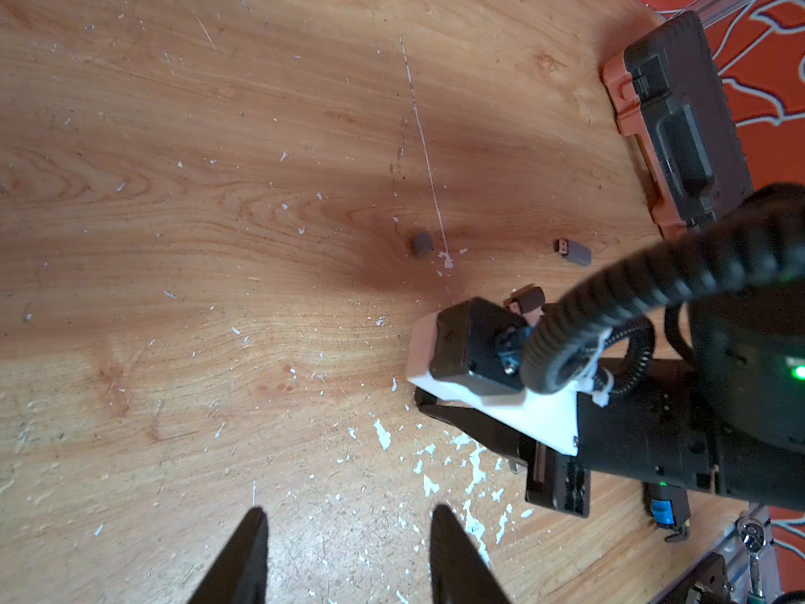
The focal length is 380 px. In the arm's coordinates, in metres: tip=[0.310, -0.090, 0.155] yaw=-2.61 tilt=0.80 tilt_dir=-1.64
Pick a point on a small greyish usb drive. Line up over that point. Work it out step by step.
Small greyish usb drive: pixel (574, 253)
Going straight down, the gripper lands at: (227, 445)
Gap right in the picture ≈ 0.339 m
Gap up in the picture ≈ 0.151 m
Picture right, in the arm's axes = (cos(yaw), sin(yaw)) = (cos(-2.61), sin(-2.61)) = (-0.862, -0.507)
Picture up, in the arm's axes = (-sin(yaw), cos(yaw)) = (0.507, -0.862)
Move = gap right * picture right + gap up * picture up = 0.339 * (-0.862, -0.507) + 0.151 * (0.507, -0.862) = (-0.216, -0.302) m
New position = tip + move = (0.310, -0.090) + (-0.216, -0.302) = (0.094, -0.392) m
Length of the move = sqrt((-0.216)^2 + (-0.302)^2) = 0.371 m
Lined up before the move (within 0.02 m)? 0.371 >= 0.02, so no
